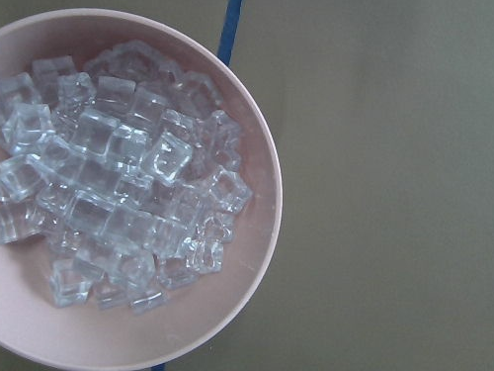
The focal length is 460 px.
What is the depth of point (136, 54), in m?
0.282
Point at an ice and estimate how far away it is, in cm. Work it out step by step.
Location: (68, 286)
Endpoints: (65, 259), (74, 303)
Span in pixels = √((74 − 65)² + (303 − 259)²) = 45 px
Physical span ≈ 3.1 cm
Distance = focal length × physical span / span in pixels = 460 × 3.1 / 45 = 31.7 cm
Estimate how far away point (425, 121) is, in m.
0.340
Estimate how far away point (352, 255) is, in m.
0.352
